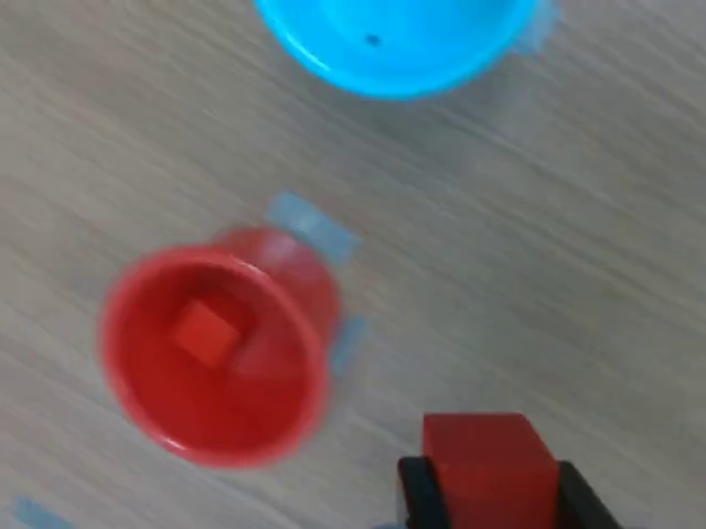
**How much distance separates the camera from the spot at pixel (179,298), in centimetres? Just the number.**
32.6

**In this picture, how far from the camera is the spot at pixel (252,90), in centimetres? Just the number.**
31.0

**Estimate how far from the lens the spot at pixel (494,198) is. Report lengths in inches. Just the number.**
12.0

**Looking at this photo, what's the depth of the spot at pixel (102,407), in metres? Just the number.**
0.379

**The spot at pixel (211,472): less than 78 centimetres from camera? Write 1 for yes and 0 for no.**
1

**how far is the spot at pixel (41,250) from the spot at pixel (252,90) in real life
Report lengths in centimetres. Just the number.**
14.5

